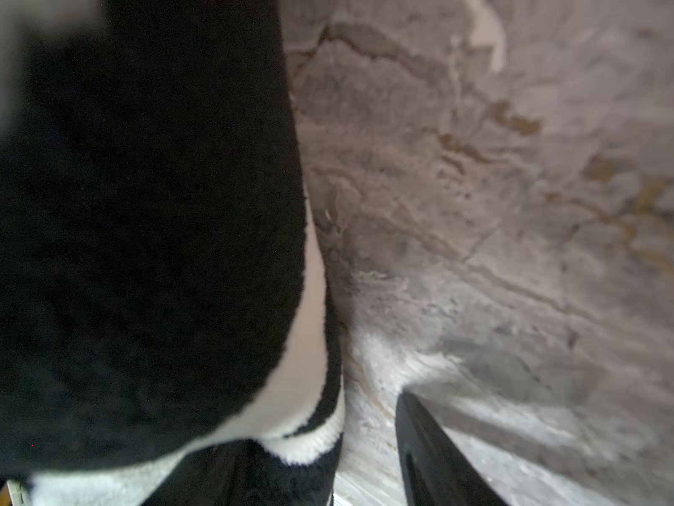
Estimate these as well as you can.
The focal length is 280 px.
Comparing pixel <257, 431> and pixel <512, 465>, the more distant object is pixel <512, 465>.
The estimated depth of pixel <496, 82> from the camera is 0.043 m.
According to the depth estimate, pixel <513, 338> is 0.063 m from the camera.
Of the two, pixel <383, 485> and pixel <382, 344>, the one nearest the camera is pixel <382, 344>.
